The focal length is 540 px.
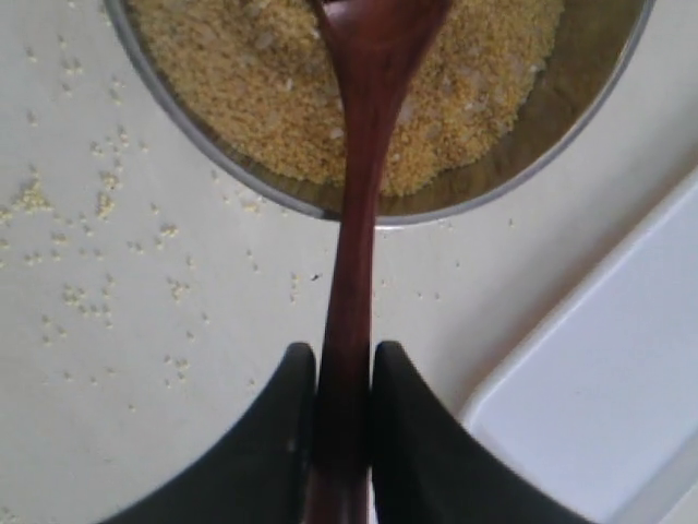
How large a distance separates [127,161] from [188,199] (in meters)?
0.022

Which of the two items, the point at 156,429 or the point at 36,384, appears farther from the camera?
the point at 156,429

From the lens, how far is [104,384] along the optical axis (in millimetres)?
188

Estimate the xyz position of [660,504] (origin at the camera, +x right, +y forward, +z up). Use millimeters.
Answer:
(197, 339, -166)

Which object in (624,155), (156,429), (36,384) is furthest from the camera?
(624,155)

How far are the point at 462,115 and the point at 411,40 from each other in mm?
37

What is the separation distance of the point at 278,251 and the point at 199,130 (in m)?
0.090

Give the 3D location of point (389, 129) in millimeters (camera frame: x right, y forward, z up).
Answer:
(10, 121, 25)

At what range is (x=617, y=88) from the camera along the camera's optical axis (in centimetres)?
23.4

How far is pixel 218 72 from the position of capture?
0.126 m

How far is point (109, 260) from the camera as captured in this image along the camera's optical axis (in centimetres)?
17.5

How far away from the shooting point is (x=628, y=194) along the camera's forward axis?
0.256 meters

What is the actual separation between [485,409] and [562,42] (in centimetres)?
17.6

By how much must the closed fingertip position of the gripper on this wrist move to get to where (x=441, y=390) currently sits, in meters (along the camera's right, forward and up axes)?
(0.044, 0.129, -0.038)

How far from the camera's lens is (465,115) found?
155mm

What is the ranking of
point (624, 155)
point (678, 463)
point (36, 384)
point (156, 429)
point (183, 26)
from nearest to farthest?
point (183, 26) → point (36, 384) → point (156, 429) → point (624, 155) → point (678, 463)

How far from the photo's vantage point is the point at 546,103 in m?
0.155

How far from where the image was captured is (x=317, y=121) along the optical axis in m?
0.140

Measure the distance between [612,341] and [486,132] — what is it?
180 mm

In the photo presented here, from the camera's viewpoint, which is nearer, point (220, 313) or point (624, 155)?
point (220, 313)

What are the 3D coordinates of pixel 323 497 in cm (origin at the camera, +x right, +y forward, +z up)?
(-0.4, 9.5, -4.5)

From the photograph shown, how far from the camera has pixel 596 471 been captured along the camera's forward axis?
312 mm

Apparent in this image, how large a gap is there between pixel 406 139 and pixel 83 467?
16.3 cm

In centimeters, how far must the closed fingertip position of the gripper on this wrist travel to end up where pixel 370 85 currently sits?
6.7

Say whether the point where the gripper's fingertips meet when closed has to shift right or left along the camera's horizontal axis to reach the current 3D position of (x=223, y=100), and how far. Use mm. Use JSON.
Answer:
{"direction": "left", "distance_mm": 28}

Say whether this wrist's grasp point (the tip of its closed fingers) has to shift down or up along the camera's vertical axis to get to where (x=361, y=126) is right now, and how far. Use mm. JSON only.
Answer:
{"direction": "up", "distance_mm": 57}

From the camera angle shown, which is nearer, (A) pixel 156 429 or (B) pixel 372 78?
(B) pixel 372 78
